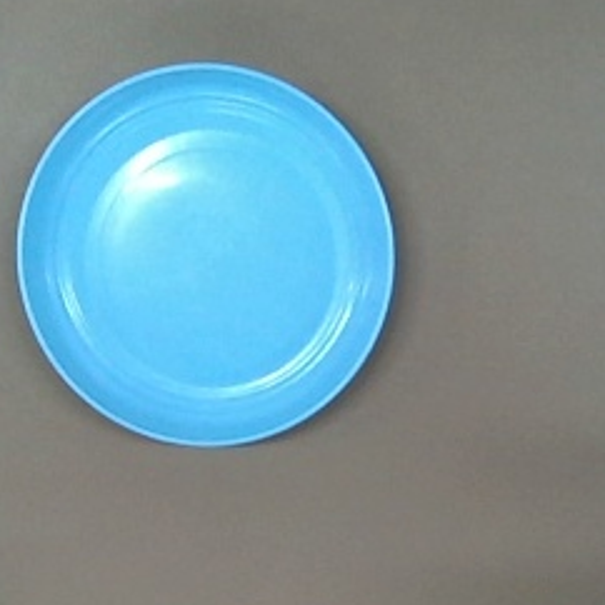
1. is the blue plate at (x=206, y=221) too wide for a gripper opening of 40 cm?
No
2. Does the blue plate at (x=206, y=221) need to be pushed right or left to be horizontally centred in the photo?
Right
